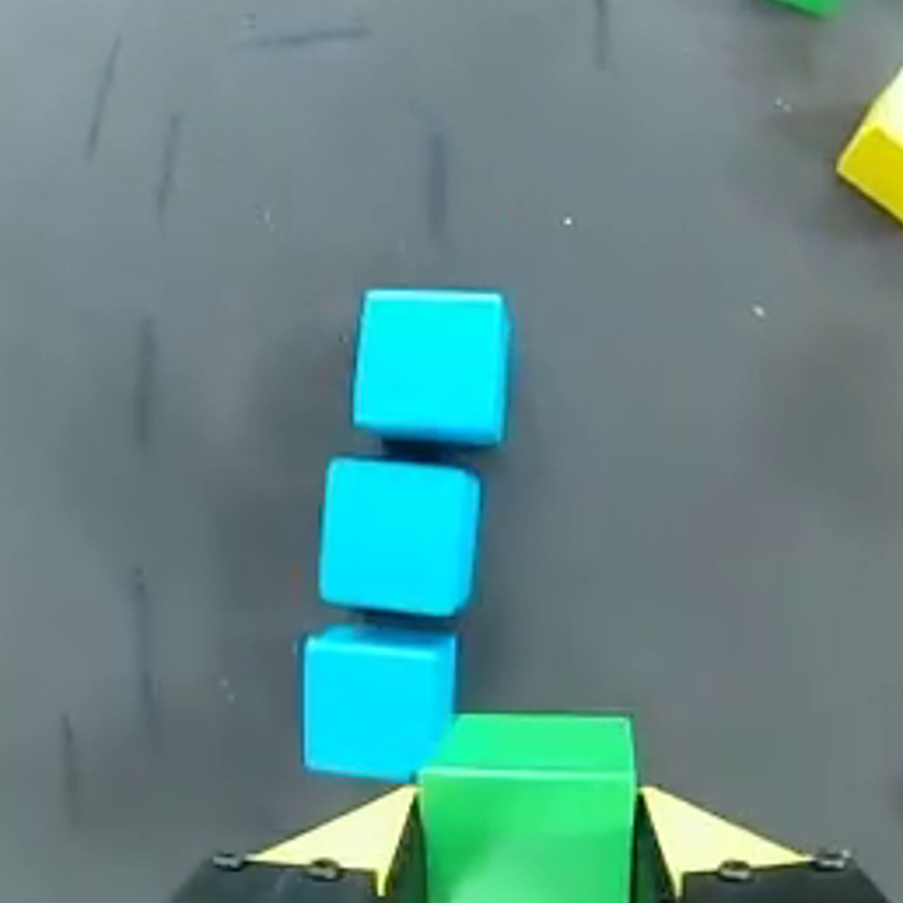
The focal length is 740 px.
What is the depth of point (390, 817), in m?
0.094
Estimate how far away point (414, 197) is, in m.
0.183
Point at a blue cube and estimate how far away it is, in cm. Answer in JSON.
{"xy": [435, 344], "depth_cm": 15.3}
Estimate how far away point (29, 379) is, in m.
0.186
